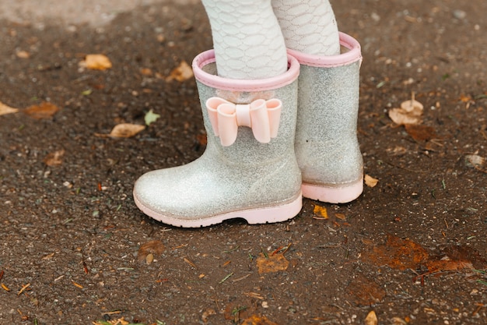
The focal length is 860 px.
which farther the boot sole at x=244, y=213 vs the dry brown leaf at x=123, y=131: the dry brown leaf
the fallen leaf at x=396, y=254 range from camera: 90.1cm
camera distance the point at x=413, y=86 minus the glitter rubber boot at x=233, y=155: 31.0cm
distance from camera to the point at x=233, y=158: 90.5cm
the point at x=439, y=38 range from camera: 134.2cm
depth at the point at x=337, y=173: 94.8cm
